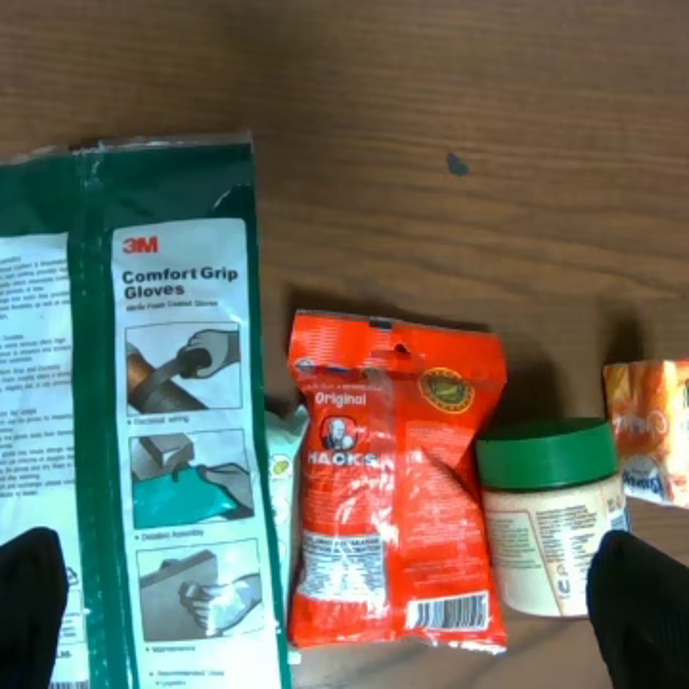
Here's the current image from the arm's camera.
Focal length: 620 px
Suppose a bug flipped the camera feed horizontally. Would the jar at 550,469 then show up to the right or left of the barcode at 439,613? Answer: Left
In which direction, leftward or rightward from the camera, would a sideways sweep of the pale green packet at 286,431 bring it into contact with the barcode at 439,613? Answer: Rightward
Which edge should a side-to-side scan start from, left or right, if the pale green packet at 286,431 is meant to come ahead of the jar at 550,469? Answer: Left
